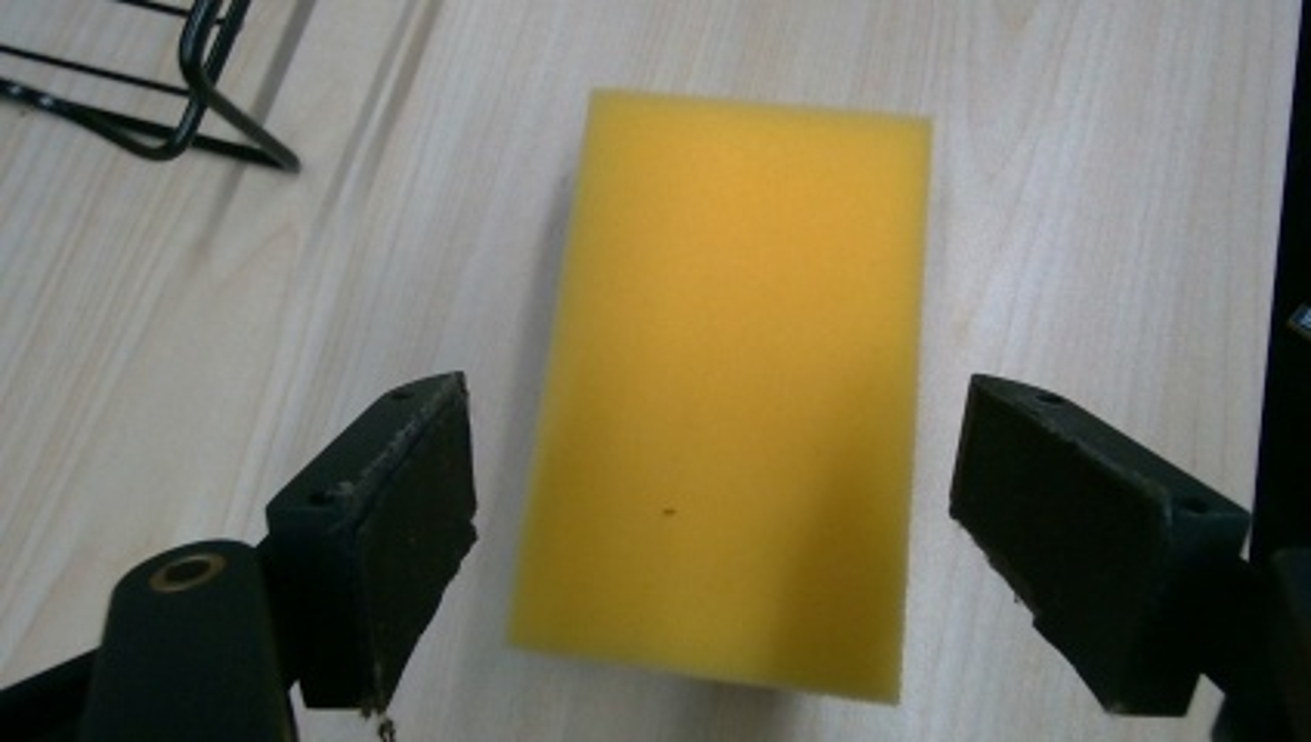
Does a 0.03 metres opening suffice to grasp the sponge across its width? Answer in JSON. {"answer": false}
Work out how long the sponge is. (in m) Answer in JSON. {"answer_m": 0.108}
